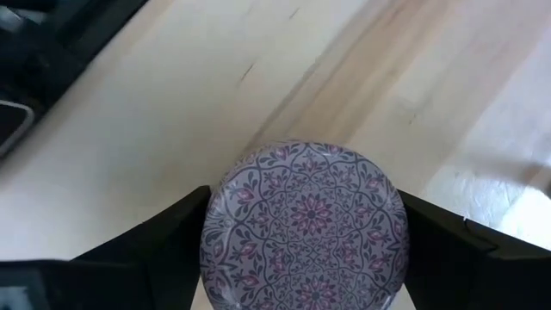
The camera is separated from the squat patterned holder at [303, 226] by 7.4 cm.
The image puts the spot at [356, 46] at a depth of 11.9 cm.
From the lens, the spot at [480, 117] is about 13.3 cm away.
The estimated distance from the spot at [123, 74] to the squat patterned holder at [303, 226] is 8.4 cm.
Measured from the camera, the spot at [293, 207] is 7.3 cm away.
